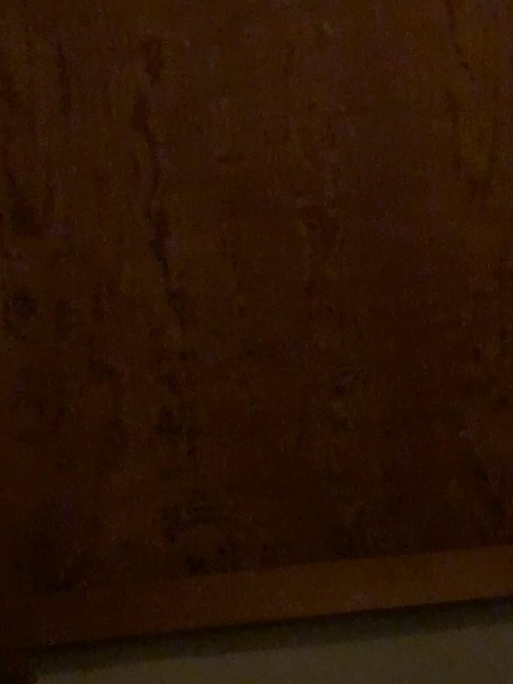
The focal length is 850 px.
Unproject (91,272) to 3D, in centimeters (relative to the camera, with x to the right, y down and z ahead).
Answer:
(-30, -13, 154)

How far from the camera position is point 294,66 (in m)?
1.61

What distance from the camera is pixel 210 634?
1601mm

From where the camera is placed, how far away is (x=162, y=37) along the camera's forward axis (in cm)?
157

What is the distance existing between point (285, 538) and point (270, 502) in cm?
7

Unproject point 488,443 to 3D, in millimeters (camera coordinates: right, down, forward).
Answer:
(448, 196, 1670)

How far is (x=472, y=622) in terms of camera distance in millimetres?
1691

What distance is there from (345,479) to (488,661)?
48 cm

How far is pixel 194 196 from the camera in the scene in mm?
1575

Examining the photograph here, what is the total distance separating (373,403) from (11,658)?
0.82 m

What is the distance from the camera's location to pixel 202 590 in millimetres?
1575

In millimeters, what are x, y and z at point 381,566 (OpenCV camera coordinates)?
(239, 429, 1633)

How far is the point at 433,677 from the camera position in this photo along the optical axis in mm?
1676

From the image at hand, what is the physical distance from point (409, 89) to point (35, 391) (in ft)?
2.94

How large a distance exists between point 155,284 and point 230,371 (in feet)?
0.70

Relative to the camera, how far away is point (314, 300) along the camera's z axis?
1613mm

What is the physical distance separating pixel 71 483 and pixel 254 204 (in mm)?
613

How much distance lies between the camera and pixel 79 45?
5.05ft

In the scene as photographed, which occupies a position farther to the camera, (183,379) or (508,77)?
(508,77)
